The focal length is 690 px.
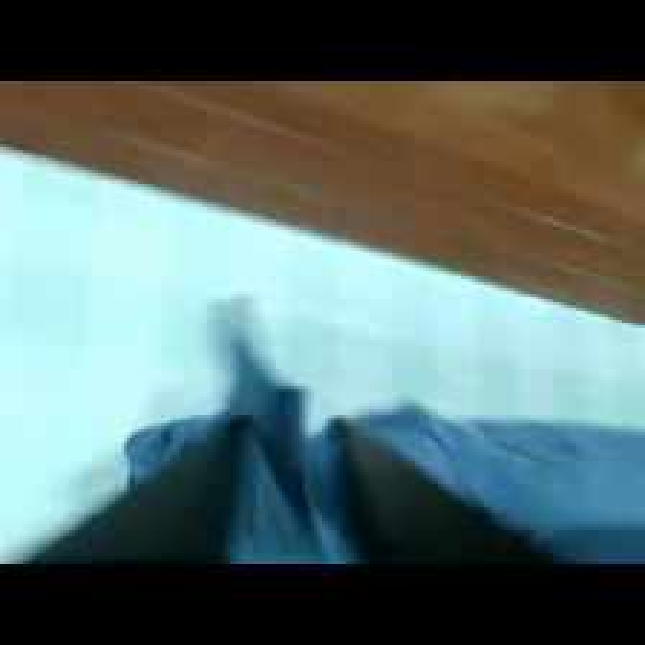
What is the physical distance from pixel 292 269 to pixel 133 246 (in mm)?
99

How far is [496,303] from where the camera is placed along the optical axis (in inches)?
19.98

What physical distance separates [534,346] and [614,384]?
9.0 centimetres

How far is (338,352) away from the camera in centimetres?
42.6

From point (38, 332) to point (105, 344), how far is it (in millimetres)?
32

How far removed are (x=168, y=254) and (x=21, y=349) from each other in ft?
0.32

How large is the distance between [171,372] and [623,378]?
0.38 meters

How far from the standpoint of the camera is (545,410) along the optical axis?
50.4cm

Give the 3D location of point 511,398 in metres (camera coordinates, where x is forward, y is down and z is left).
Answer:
(0.490, 0.046, -0.149)

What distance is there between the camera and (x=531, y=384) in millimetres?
505

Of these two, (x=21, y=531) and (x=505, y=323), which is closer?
(x=21, y=531)

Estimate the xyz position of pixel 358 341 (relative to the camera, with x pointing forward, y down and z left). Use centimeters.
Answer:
(43.5, 0.5, -3.6)

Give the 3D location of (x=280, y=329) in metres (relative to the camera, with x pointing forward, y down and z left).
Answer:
(0.411, -0.002, 0.012)

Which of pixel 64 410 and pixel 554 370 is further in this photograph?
pixel 554 370

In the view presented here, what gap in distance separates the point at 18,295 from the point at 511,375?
33.2 cm

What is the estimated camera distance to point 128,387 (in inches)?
13.85

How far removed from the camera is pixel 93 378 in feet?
1.13

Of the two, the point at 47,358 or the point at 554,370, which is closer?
the point at 47,358

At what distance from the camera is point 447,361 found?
18.42 inches

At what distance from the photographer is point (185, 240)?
1.301 ft

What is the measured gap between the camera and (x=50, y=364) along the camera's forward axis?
0.34 m
